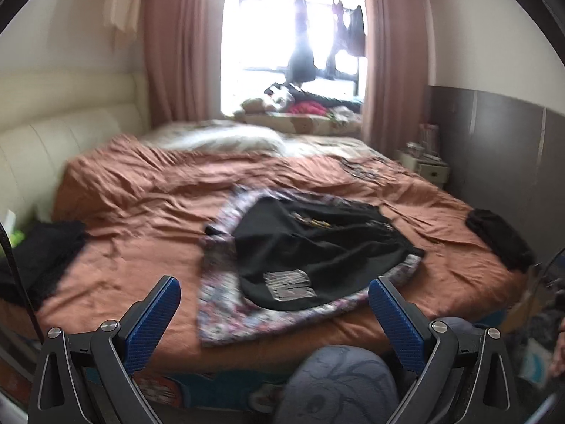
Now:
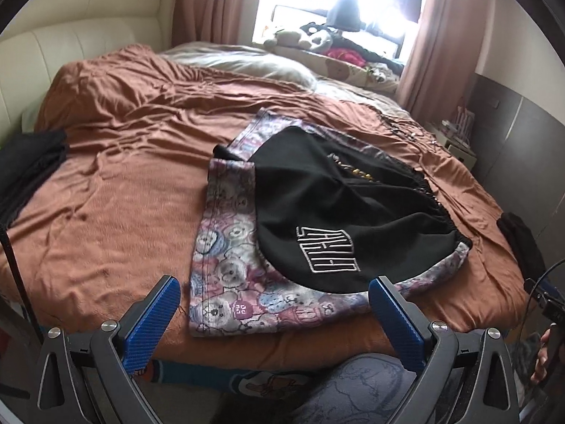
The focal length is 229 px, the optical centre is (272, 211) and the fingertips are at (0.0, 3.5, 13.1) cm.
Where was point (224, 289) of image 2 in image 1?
[221, 318]
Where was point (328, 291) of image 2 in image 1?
[290, 311]
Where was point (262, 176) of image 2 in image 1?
[240, 243]
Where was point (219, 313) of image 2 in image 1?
[219, 332]
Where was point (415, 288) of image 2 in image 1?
[362, 299]
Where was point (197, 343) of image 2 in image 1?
[207, 352]
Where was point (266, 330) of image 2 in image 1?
[249, 338]
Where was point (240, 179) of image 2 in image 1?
[225, 249]
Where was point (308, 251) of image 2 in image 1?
[274, 288]
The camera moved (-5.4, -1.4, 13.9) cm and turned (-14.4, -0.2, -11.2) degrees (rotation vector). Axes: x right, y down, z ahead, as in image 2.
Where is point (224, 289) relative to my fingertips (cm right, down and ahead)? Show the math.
In image 1: (221, 318)
Lens distortion: too large to triangulate
Estimated depth ≈ 21.8 cm
Right of the camera ≈ -4.8 cm
Down from the camera ≈ 7.8 cm
Offset = (right, down, depth) − fingertips = (-4.8, 7.8, 21.8) − (0.0, 3.5, 13.1) = (-4.8, 4.3, 8.7) cm
Would the fingertips close on that exact spot? no
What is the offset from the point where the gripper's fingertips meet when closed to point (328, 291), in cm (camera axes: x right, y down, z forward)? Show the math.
In image 1: (290, 311)
Lens distortion: too large to triangulate
Estimated depth ≈ 23.0 cm
Right of the camera ≈ 6.0 cm
Down from the camera ≈ 8.6 cm
Offset = (right, down, depth) − fingertips = (6.0, 8.6, 23.0) − (0.0, 3.5, 13.1) = (6.0, 5.1, 9.9) cm
Would the fingertips close on that exact spot? no
